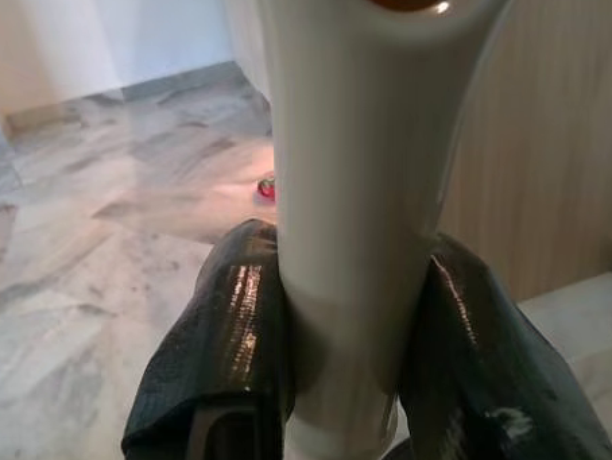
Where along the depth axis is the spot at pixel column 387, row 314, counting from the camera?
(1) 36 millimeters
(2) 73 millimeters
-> (2)
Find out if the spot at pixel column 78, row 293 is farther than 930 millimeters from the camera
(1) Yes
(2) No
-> (1)
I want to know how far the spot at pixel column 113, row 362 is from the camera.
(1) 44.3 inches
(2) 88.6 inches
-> (1)
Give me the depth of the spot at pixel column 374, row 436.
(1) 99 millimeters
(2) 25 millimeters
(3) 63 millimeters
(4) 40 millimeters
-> (1)
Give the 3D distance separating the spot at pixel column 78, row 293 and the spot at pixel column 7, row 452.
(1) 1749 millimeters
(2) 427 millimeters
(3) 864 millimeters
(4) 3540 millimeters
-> (2)
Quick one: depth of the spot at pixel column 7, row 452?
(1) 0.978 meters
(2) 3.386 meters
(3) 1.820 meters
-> (1)
